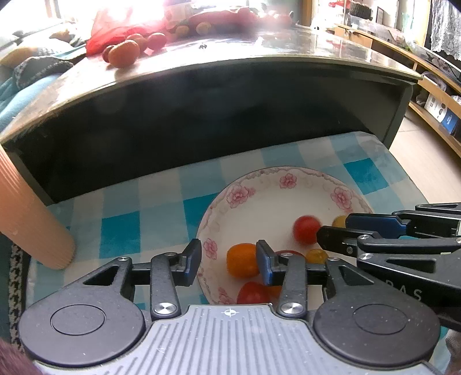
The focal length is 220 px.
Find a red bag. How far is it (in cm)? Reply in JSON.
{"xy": [137, 22], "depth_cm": 41.1}
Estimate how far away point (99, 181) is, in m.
0.259
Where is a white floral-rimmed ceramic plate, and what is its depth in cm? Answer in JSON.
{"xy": [261, 204], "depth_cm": 23.2}
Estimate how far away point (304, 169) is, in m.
0.232
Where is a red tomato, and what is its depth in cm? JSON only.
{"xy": [306, 226], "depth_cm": 19.1}
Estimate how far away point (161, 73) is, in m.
0.169
